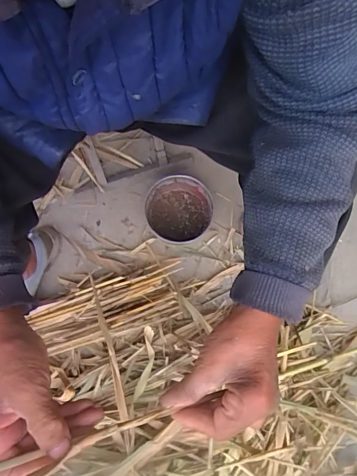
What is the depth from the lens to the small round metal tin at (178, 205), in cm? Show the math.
Opposite edges: (179, 174), (179, 244)
Real span across the view ≈ 16.8 cm
Span in the image = 244 - 174 = 70 px
Focal length ≈ 360 px
Depth = focal length · real span / span in the image = 360 · 16.8 / 70 = 86.4 cm
